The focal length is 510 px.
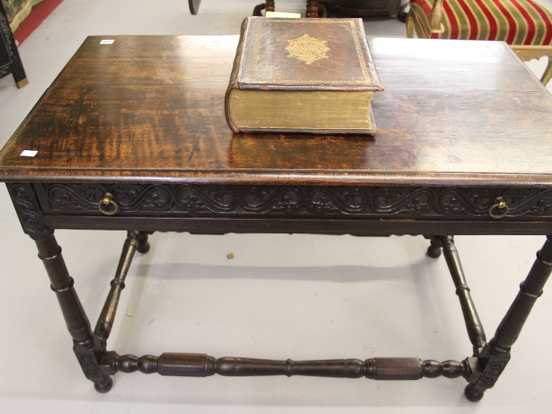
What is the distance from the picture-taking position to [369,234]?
2108 mm

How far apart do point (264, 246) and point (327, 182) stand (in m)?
1.19

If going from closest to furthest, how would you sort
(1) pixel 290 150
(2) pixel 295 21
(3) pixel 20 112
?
1. (1) pixel 290 150
2. (2) pixel 295 21
3. (3) pixel 20 112

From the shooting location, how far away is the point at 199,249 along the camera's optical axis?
2278 mm

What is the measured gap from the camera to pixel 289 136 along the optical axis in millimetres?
1272

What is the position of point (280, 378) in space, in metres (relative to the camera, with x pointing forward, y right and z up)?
(1.80, 0.02, -0.61)

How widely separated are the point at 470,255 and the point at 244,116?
4.82 feet

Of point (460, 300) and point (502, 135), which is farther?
point (460, 300)

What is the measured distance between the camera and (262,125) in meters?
1.27

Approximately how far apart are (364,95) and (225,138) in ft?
1.17

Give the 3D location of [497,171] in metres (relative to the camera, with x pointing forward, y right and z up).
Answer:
(1.16, 0.51, 0.08)

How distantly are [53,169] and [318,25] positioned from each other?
851 millimetres

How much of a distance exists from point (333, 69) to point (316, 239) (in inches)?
46.3

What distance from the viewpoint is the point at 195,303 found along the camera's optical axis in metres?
2.03

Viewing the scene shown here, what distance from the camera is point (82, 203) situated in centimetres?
125

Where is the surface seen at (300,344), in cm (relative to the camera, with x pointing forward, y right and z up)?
(189, 9, -51)

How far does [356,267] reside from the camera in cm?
218

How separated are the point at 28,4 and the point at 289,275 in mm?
3343

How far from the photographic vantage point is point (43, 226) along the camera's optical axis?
129 centimetres

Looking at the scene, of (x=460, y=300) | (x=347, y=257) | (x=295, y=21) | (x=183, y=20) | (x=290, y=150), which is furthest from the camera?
(x=183, y=20)

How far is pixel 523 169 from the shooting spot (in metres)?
1.17

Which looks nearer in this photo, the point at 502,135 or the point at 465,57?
the point at 502,135

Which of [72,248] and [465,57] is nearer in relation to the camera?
[465,57]
